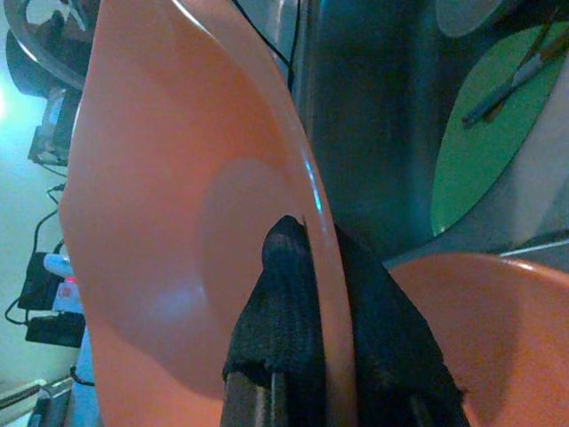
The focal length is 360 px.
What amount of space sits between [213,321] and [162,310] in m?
0.034

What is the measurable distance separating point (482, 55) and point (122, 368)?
431 mm

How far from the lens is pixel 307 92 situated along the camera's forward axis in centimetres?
50.7

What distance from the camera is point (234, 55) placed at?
0.078 meters

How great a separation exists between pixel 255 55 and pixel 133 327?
173 mm

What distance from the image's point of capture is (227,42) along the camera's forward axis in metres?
0.080

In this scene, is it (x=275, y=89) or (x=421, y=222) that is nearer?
(x=275, y=89)

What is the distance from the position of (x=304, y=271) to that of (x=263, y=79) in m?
0.038

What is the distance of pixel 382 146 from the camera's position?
1.564 feet

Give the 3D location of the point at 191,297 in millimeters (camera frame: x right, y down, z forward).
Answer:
(-50, 43, 187)

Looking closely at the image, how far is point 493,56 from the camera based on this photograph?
1.209ft

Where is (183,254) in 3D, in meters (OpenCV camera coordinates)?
(-0.054, 0.021, 0.186)

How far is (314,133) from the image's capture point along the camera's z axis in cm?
47.4

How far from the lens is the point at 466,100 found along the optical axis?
1.311ft

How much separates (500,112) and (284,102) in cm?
34.9

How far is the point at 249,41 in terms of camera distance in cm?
7.5

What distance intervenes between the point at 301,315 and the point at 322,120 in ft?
1.457

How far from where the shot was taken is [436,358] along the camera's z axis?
61 mm

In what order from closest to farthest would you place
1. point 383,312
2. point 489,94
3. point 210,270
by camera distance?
point 383,312 → point 210,270 → point 489,94

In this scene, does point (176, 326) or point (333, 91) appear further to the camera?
point (333, 91)

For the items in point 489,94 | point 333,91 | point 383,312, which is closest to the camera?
point 383,312

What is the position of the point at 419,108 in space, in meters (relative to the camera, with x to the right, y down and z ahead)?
(0.171, -0.140, 0.483)

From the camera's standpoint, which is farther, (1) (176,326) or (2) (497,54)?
(2) (497,54)
